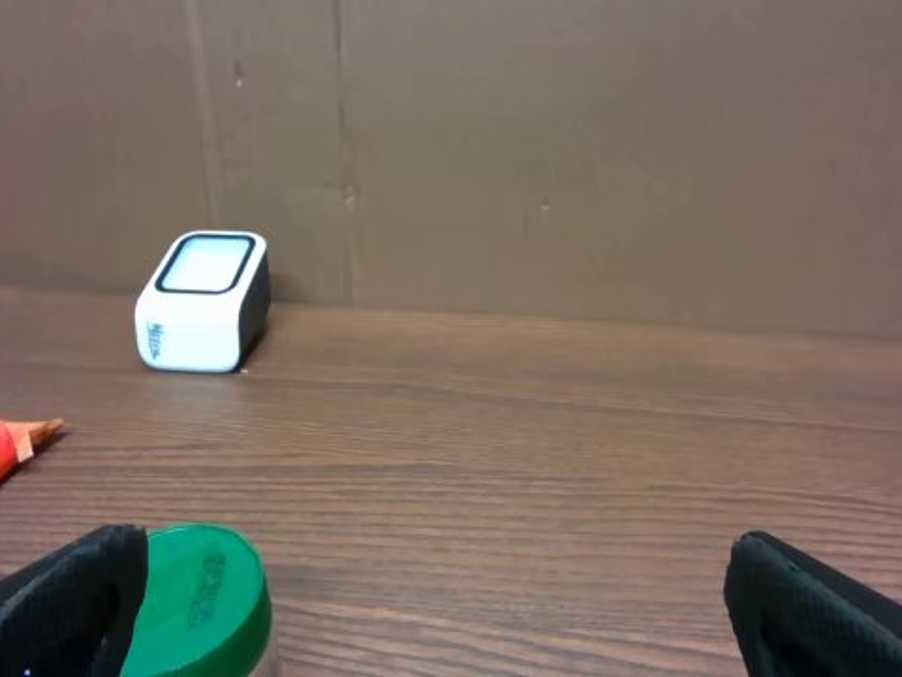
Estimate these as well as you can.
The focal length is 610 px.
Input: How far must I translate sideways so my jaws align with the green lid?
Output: left: 77 mm
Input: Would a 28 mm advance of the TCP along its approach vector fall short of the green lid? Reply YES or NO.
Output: YES
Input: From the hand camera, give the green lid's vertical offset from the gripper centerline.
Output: down: 97 mm
